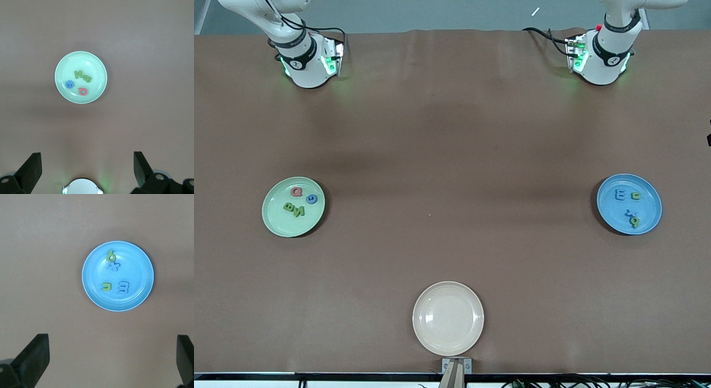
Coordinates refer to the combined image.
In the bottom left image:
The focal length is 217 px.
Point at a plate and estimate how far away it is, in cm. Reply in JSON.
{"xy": [142, 269], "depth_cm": 61.6}
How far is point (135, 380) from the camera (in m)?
0.673
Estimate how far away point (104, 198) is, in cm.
59.8
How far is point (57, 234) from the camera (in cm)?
61.2
